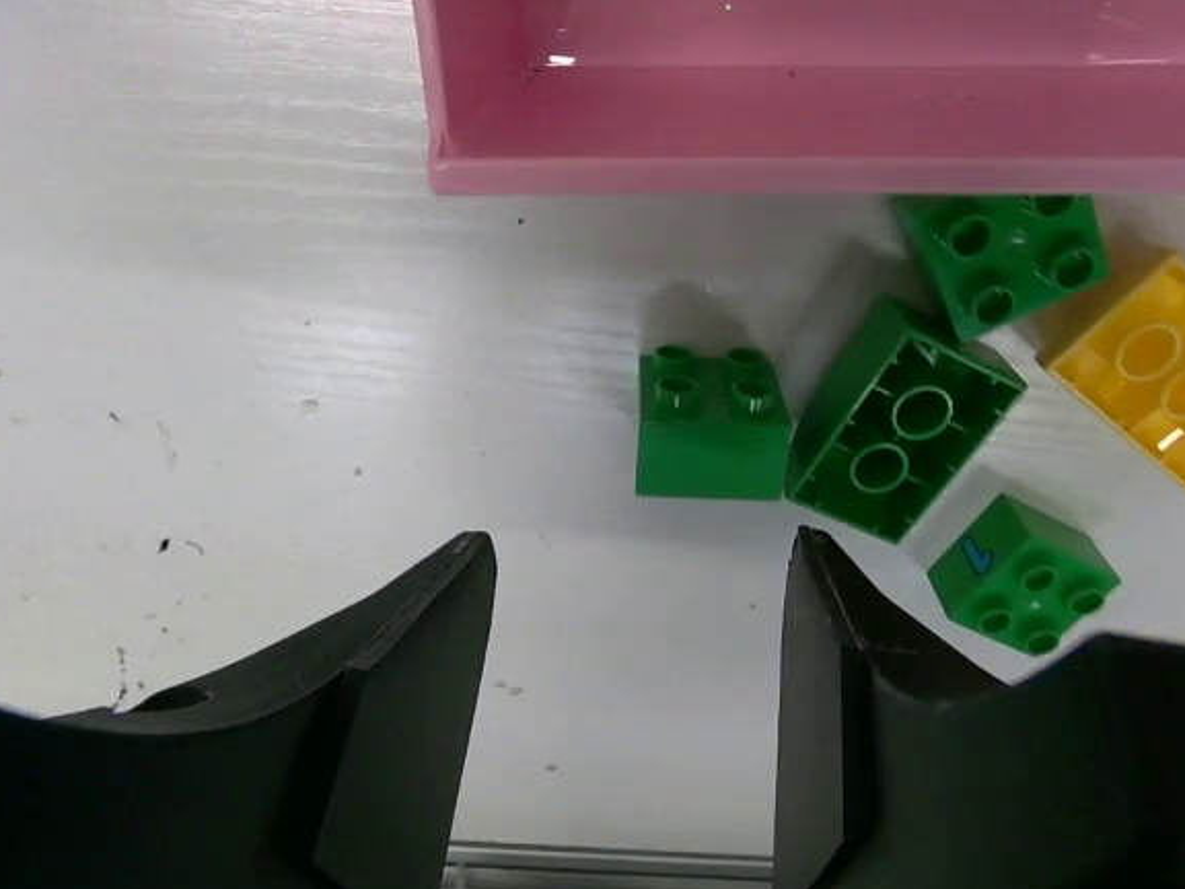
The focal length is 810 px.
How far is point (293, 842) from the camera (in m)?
0.078
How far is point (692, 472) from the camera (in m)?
0.170
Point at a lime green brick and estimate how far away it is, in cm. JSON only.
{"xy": [1019, 579], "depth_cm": 19.9}
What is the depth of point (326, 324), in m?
0.185
